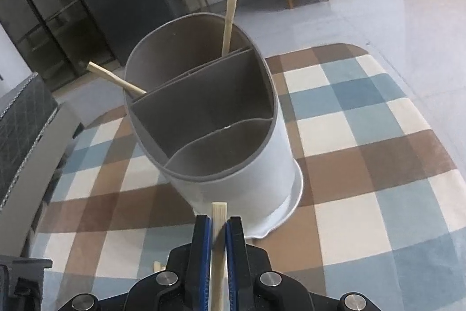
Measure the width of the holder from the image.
around 0.101 m

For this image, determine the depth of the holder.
around 0.228 m

